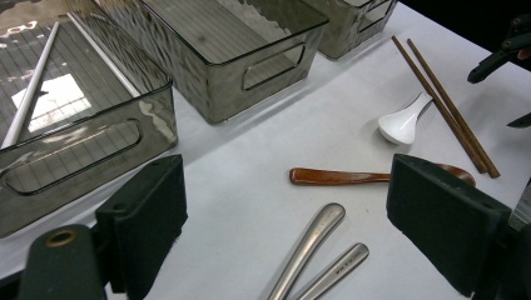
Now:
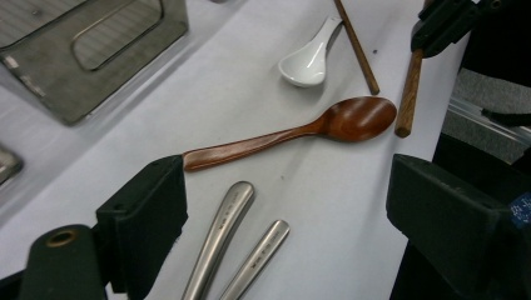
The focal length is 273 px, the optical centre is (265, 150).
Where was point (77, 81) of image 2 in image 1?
[234, 95]
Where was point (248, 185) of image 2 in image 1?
[341, 208]
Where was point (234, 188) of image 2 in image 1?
[330, 206]
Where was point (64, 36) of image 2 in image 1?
[244, 65]
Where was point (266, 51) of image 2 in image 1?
[365, 107]
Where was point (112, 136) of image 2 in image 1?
[240, 140]
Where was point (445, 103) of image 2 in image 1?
[520, 190]
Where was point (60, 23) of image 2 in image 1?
[249, 55]
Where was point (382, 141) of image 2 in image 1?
hidden
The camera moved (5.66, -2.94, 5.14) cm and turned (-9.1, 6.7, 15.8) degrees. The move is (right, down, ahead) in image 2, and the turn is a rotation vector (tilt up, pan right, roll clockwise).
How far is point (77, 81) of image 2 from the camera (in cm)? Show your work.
Match in image 1: (234, 95)
Lens distortion: small
Corrected for the turn = (234, 95) rotated by (9.1, -6.7, -15.8) degrees = (178, 63)
Disparity in x = 178 - 77 = 101 px
Pixels from centre = 178 - 265 = -87 px
Depth = (focal length * move right - pixels from centre * move ahead) / disparity = (273 * 5.66 - (-87) * 5.14) / 101 = (1545.18 - (-447.18)) / 101 = 1992.36 / 101 = 19.7 cm
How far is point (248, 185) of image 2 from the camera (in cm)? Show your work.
Match in image 1: (341, 208)
Lens distortion: small
Corrected for the turn = (341, 208) rotated by (9.1, -6.7, -15.8) degrees = (313, 146)
Disparity in x = 313 - 248 = 65 px
Pixels from centre = 313 - 265 = 48 px
Depth = (focal length * move right - pixels from centre * move ahead) / disparity = (273 * 5.66 - 48 * 5.14) / 65 = (1545.18 - 246.72) / 65 = 1298.46 / 65 = 20.0 cm
